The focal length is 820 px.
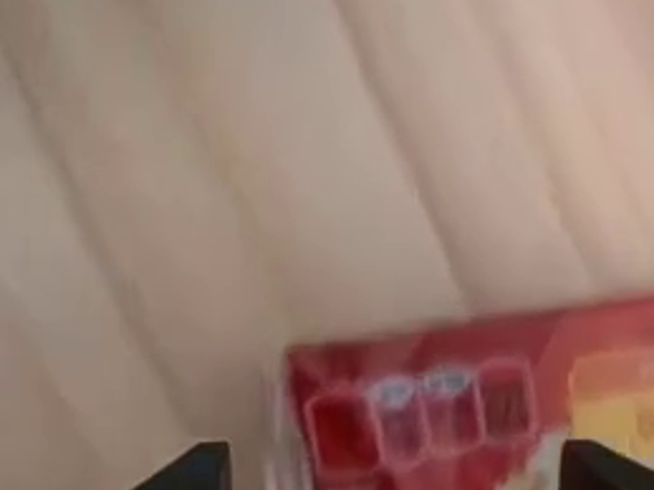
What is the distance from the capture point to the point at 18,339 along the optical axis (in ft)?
0.41

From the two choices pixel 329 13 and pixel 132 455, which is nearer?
pixel 132 455

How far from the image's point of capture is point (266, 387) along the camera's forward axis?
13.6 centimetres

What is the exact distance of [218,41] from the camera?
141 mm

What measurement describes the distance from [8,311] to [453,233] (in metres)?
0.08

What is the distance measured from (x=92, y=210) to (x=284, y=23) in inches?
1.84

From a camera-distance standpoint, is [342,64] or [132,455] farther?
[342,64]

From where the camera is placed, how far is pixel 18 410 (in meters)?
0.12

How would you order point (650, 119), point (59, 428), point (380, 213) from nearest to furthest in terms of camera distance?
point (59, 428) < point (380, 213) < point (650, 119)

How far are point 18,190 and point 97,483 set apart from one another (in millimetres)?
47

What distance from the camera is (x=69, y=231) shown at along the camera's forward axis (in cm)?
12.9

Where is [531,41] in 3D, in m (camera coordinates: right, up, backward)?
(0.040, 0.039, -0.163)

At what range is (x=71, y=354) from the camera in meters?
0.13

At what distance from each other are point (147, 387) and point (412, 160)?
0.06m

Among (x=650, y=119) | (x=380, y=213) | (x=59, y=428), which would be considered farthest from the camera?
(x=650, y=119)

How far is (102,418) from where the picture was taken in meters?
0.13

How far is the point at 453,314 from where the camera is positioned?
150mm

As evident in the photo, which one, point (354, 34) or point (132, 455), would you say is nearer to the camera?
point (132, 455)

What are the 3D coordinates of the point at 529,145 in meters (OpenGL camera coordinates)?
(0.039, 0.019, -0.160)

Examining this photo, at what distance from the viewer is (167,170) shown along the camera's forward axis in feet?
0.45

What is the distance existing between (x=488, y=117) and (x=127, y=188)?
69mm

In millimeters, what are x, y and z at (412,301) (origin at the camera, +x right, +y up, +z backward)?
(15, -10, -147)
